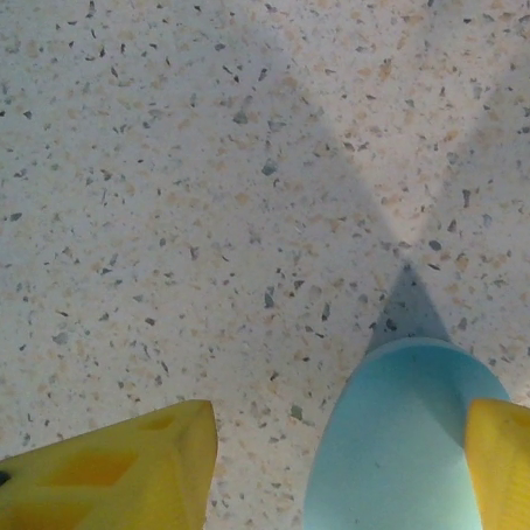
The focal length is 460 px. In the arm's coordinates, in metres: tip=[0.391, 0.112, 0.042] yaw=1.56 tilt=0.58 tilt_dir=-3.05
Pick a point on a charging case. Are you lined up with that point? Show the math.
Charging case: pixel (399, 438)
Where the gripper would land: (342, 416)
Gap right in the picture ≈ 0.012 m
Gap up in the picture ≈ -0.004 m
Picture right, in the arm's axes = (cos(yaw), sin(yaw)) = (cos(1.56), sin(1.56)) = (0.011, 1.000)
Picture up, in the arm's axes = (-sin(yaw), cos(yaw)) = (-1.000, 0.011)
Move = gap right × picture right + gap up × picture up = 0.012 × (0.011, 1.000) + (-0.004) × (-1.000, 0.011) = (0.004, 0.012) m
New position = tip + move = (0.391, 0.112) + (0.004, 0.012) = (0.395, 0.124) m
Distance to move = √(0.004² + 0.012²) = 0.013 m
Lined up (within 0.02 m)? 0.013 < 0.02, so yes
